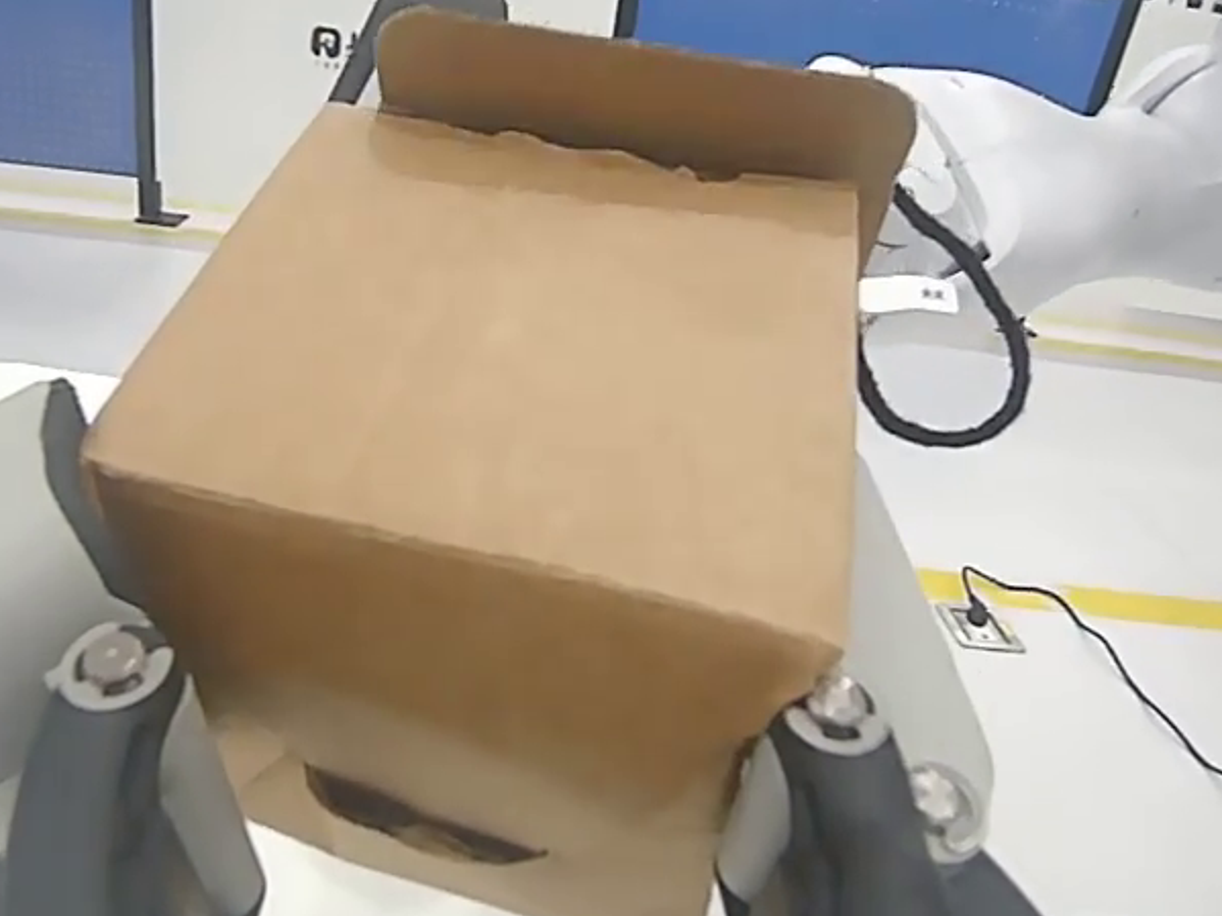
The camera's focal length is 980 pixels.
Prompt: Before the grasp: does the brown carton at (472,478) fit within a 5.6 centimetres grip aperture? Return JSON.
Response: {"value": false}

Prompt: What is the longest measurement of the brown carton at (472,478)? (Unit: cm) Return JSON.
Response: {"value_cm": 11.6}

